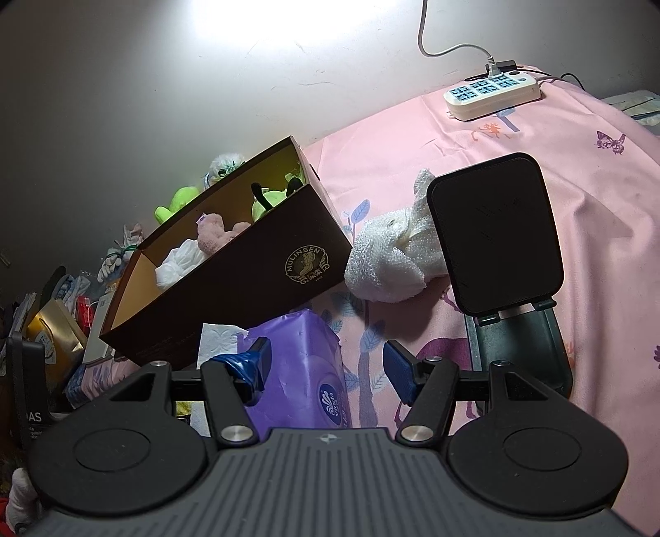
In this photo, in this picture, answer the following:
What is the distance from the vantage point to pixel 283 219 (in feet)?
0.870

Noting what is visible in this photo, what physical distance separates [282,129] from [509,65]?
516 mm

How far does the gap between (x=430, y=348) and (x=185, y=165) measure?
739mm

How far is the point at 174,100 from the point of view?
58.3 centimetres

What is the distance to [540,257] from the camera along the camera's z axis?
0.479 ft

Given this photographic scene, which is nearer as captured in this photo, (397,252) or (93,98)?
(397,252)

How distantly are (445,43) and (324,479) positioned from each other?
2.386 feet

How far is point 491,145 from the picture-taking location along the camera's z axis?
0.335 metres

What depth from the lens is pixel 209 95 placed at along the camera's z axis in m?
0.585

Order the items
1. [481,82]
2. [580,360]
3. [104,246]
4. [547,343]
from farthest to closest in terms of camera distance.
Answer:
1. [104,246]
2. [481,82]
3. [547,343]
4. [580,360]

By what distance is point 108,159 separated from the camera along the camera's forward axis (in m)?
0.671

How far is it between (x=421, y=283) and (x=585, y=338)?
137mm

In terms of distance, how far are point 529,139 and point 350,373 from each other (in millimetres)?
374

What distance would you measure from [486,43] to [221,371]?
75.7 cm

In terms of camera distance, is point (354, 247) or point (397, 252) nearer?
point (397, 252)

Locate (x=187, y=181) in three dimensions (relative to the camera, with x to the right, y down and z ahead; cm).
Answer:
(-37.8, -23.2, 73.9)

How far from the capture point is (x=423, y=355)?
219 millimetres

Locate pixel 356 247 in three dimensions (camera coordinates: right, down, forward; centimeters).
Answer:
(2.3, -1.8, 25.8)

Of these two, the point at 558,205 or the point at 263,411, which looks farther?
the point at 558,205

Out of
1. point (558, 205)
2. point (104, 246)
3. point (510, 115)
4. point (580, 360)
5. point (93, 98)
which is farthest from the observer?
point (104, 246)

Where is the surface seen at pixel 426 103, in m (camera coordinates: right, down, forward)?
(0.198, -0.334, 0.538)

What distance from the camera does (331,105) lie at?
61.2cm

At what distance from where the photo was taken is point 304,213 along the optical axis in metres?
0.269
